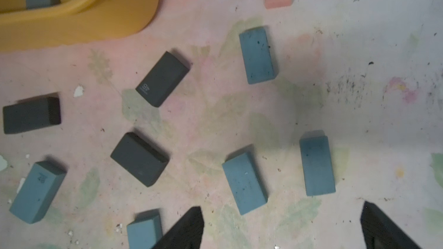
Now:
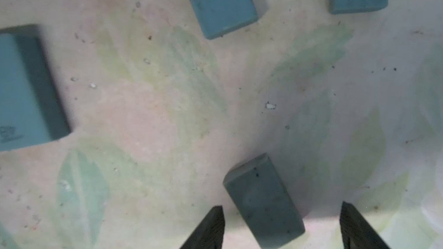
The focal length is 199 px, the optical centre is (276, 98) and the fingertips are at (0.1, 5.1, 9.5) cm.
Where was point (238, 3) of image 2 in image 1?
[257, 197]
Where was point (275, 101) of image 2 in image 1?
[280, 244]
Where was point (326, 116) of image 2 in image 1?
out of view
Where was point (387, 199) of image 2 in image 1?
out of view
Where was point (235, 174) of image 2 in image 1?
out of view
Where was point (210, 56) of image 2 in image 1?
[242, 219]
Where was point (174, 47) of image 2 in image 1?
[224, 216]
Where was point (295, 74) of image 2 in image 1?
[290, 227]
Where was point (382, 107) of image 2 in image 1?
[346, 246]
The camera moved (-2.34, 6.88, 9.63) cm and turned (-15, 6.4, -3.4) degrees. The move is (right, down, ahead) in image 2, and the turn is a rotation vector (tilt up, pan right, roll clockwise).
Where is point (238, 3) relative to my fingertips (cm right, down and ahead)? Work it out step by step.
Match in image 1: (257, 197)
Lens distortion: small, but non-square pixels can throw off triangulation
Depth by eye ≈ 8.5 cm
Right of the camera ≈ -1.6 cm
Down from the camera ≈ -3.8 cm
From the fingertips = (right, down, depth) - fingertips = (-1.6, -3.8, 8.5) - (0.1, 5.1, 9.5) = (-1.7, -8.9, -1.0) cm
If I closed now, would that point be between the fingertips? no
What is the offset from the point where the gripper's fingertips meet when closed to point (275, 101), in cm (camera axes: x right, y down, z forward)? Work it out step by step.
Match in image 1: (280, 244)
Lens distortion: small, but non-square pixels can throw off triangulation
Depth by eye ≈ 10.2 cm
Right of the camera = (x - centre x) × depth / focal length = (275 - 276) × 10.2 / 199 = -0.1 cm
Down from the camera = (y - centre y) × depth / focal length = (101 - 98) × 10.2 / 199 = 0.2 cm
From the fingertips = (right, down, depth) - fingertips = (-0.1, 0.2, 10.2) - (0.1, 5.1, 9.5) = (-0.2, -4.9, 0.7) cm
If I closed now, would that point be between the fingertips? no
